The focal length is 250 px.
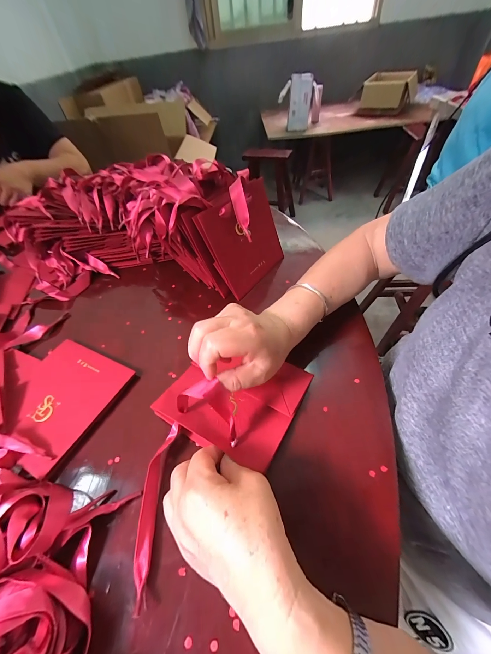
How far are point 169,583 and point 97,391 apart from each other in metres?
0.214

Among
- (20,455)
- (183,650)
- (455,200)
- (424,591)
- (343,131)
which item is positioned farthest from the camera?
(343,131)

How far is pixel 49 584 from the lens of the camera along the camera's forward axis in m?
0.205

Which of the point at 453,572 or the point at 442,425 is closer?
the point at 442,425

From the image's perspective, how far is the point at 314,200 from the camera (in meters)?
2.510

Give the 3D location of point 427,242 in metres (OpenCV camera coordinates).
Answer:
(0.185, -0.086, 0.257)

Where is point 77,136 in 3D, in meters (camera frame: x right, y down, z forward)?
(-0.785, -0.890, 1.177)

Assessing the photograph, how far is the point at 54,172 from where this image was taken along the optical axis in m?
0.747

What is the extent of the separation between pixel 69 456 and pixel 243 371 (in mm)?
219

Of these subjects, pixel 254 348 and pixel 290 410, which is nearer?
pixel 254 348

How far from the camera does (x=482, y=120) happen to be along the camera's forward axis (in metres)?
0.632

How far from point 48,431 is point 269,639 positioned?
287 mm

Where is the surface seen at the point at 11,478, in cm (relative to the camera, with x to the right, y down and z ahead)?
(-23.6, 15.2, 25.4)

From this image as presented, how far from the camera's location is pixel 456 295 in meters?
0.237

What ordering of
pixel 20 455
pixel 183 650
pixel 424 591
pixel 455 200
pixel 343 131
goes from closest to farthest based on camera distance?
pixel 183 650
pixel 455 200
pixel 20 455
pixel 424 591
pixel 343 131

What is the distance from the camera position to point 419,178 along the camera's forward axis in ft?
5.583

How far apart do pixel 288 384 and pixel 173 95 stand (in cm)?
268.1

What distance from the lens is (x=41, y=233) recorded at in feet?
1.524

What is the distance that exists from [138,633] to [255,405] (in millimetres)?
194

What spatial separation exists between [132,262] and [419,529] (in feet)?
1.938

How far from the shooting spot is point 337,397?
1.077 feet

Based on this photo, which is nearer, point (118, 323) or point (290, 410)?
point (290, 410)

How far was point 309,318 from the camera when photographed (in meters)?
0.300
